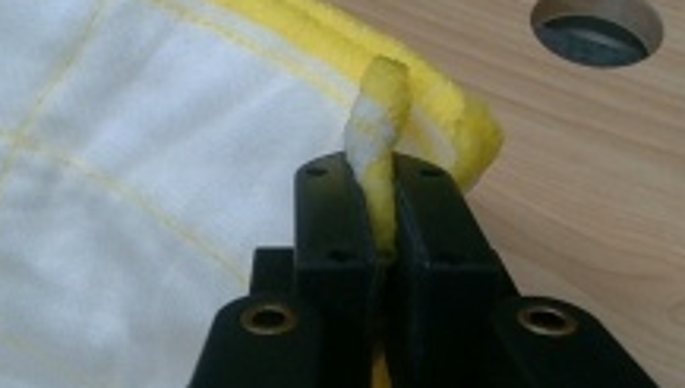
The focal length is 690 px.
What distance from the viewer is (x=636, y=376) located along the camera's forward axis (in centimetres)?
6.4

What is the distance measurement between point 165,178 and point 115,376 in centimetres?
3.6

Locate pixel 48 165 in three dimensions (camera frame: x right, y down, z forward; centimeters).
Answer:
(-5.1, -0.5, 11.6)

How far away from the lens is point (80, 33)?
0.114m

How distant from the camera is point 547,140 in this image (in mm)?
244

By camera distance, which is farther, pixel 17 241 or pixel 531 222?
pixel 531 222

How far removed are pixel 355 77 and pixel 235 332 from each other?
48 millimetres

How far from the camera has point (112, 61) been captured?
0.114m

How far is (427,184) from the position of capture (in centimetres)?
9.3

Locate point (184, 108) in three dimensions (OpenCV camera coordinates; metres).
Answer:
(-0.026, -0.014, 0.110)

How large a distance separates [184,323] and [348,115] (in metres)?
0.041

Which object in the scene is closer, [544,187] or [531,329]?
[531,329]

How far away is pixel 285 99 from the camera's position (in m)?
0.105

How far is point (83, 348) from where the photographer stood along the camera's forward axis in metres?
0.119

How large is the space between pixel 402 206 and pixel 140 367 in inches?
2.15

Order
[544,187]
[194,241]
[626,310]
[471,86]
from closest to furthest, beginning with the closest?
1. [194,241]
2. [626,310]
3. [544,187]
4. [471,86]

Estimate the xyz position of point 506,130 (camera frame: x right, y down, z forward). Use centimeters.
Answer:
(5.8, -2.3, 24.7)

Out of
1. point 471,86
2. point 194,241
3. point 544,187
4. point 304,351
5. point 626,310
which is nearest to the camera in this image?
point 304,351

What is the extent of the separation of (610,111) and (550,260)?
6.8 cm

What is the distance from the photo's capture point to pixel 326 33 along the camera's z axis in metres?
0.108

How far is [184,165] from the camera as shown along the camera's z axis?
10.8 centimetres

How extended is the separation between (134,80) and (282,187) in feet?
0.112

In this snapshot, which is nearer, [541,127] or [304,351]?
[304,351]
